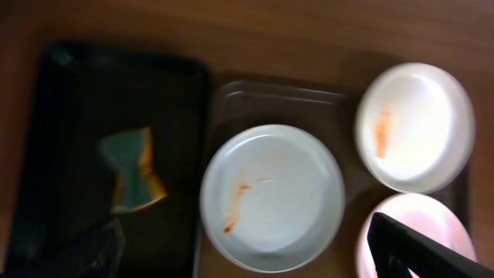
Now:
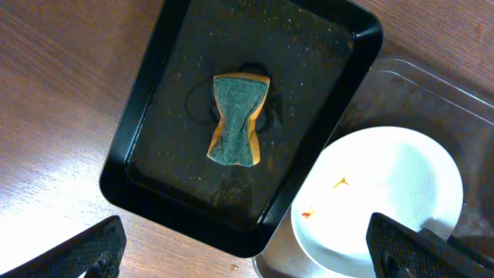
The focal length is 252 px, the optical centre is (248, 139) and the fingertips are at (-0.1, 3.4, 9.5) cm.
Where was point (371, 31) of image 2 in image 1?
[200, 71]
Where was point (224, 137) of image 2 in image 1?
[125, 186]
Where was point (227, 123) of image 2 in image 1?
[122, 173]
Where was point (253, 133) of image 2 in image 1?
[151, 174]
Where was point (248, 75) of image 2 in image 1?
[126, 130]
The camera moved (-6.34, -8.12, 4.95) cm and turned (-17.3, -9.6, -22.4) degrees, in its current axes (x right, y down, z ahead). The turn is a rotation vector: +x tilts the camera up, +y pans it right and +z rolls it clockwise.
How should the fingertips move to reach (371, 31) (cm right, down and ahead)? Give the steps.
In image 1: (200, 71)
Lens distortion: small
With the camera's turn undone = (200, 71) rotated by (17.3, 9.6, 22.4) degrees = (288, -25)
Shift in x = 288 - 371 = -83 px
Pixels from centre = 288 - 248 = 40 px
Depth = (focal length · move right - pixels from centre · move ahead) / shift = (252 · (-6.34) - 40 · 4.95) / (-83) = (-1597.68 - 198) / (-83) = -1795.68 / (-83) = 21.6 cm
Right of the camera ≈ 10.8 cm
Down from the camera ≈ -9.5 cm
From the fingertips = (right, down, depth) - fingertips = (10.8, -9.5, 21.6) - (-0.1, 3.4, 9.5) = (10.9, -12.9, 12.1) cm
Is that point where the fingertips would close? no
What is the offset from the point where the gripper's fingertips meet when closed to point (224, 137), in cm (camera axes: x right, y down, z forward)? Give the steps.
In image 1: (125, 186)
Lens distortion: small
With the camera's turn undone = (125, 186) rotated by (17.3, 9.6, 22.4) degrees = (178, 70)
Shift in y = 70 - 137 = -67 px
Pixels from centre = 70 - 139 = -69 px
Depth = (focal length · move down - pixels from centre · move ahead) / shift = (252 · (-8.12) - (-69) · 4.95) / (-67) = (-2046.24 - (-341.55)) / (-67) = -1704.69 / (-67) = 25.4 cm
Right of the camera = (x - centre x) · depth / focal length = (224 - 248) · 25.4 / 252 = -2.4 cm
Down from the camera = (y - centre y) · depth / focal length = (137 - 139) · 25.4 / 252 = -0.2 cm
From the fingertips = (right, down, depth) - fingertips = (-2.4, -0.2, 25.4) - (-0.1, 3.4, 9.5) = (-2.3, -3.6, 15.9) cm
Is that point where the fingertips would close? no
